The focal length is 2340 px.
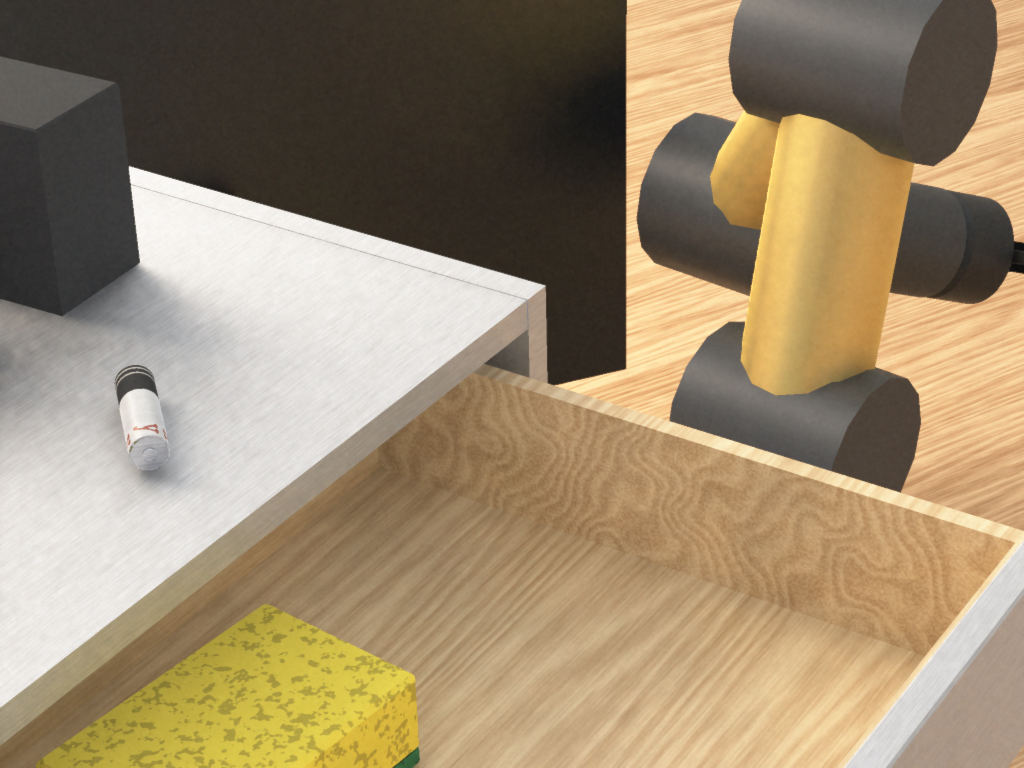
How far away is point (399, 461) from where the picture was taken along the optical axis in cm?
96.4

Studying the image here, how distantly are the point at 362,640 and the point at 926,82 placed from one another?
516 mm

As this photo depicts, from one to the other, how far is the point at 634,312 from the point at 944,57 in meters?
0.660

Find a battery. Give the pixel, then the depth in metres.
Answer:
(142,418), 0.812 metres

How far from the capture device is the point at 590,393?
69.56 inches

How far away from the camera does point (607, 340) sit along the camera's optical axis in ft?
5.242

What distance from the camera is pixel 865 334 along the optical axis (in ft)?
4.277

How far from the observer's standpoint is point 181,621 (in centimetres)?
88.1

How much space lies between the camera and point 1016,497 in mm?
1633

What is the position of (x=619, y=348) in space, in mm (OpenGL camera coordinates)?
(74, 24, -1605)

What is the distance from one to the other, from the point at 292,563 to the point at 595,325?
696 millimetres

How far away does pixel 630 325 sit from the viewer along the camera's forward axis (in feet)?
6.084

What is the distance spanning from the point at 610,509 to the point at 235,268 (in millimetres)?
178

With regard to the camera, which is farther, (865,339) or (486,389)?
(865,339)

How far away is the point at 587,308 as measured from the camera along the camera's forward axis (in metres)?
1.579

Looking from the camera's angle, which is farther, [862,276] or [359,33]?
[359,33]

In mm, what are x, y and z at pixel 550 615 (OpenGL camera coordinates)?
(14, -87, -882)

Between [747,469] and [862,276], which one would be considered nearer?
[747,469]
